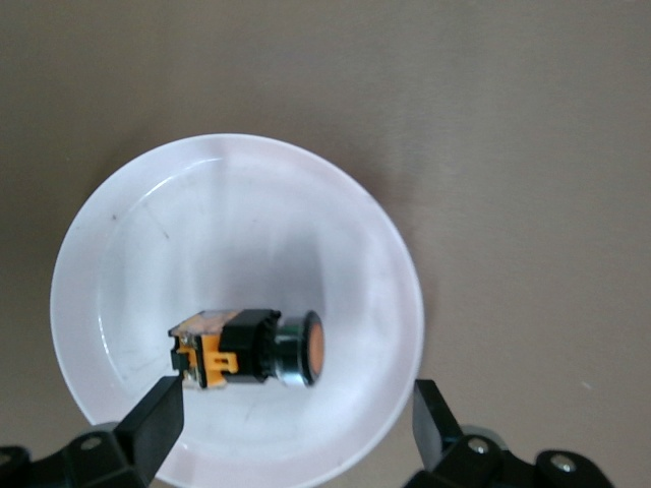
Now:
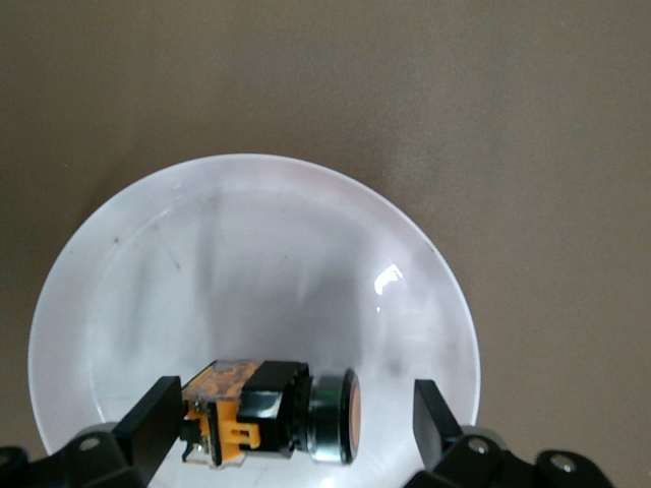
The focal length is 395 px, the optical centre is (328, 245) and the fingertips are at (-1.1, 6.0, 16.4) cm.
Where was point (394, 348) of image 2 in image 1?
[349, 292]
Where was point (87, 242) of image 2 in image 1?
[90, 219]
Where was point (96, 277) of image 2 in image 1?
[99, 250]
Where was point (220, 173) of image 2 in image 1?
[196, 153]
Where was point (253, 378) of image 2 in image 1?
[233, 320]
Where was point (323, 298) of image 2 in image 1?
[290, 254]
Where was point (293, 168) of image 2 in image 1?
[256, 144]
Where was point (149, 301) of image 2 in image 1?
[145, 266]
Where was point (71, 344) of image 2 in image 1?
[84, 307]
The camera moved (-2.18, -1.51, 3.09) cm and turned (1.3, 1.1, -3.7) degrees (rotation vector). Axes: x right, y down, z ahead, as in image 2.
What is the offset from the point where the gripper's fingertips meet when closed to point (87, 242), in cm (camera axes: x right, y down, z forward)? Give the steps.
Same point in image 1: (90, 219)
Lens distortion: small
Corrected for the turn = (90, 219) rotated by (-1.3, -1.1, 3.7) degrees = (82, 212)
Parallax in y = 212 - 242 = -30 px
Pixels from centre = 212 - 245 = -33 px
Depth = (focal length · move down - pixels from centre · move ahead) / parallax = (395 · (-1.51) - (-33) · 3.09) / (-30) = (-596.45 - (-101.97)) / (-30) = -494.48 / (-30) = 16.5 cm
Right of the camera = (x - centre x) · depth / focal length = (87 - 328) · 16.5 / 395 = -10.1 cm
Down from the camera = (y - centre y) · depth / focal length = (242 - 245) · 16.5 / 395 = -0.1 cm
From the fingertips = (right, down, depth) - fingertips = (-10.1, -0.1, 16.5) - (-1.1, 6.0, 16.4) = (-9.0, -6.1, 0.1) cm
Would the fingertips close on that exact spot? no
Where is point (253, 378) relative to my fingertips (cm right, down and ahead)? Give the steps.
Same point in image 1: (233, 320)
Lens distortion: small
Corrected for the turn = (233, 320) rotated by (-1.3, -1.1, 3.7) degrees = (220, 323)
Parallax in y = 323 - 378 = -55 px
Pixels from centre = 323 - 245 = 78 px
Depth = (focal length · move down - pixels from centre · move ahead) / parallax = (395 · (-1.51) - 78 · 3.09) / (-55) = (-596.45 - 241.02) / (-55) = -837.47 / (-55) = 15.2 cm
Right of the camera = (x - centre x) · depth / focal length = (253 - 328) · 15.2 / 395 = -2.9 cm
Down from the camera = (y - centre y) · depth / focal length = (378 - 245) · 15.2 / 395 = 5.1 cm
From the fingertips = (right, down, depth) - fingertips = (-2.9, 5.1, 15.2) - (-1.1, 6.0, 16.4) = (-1.8, -0.9, -1.2) cm
Would the fingertips close on that exact spot? yes
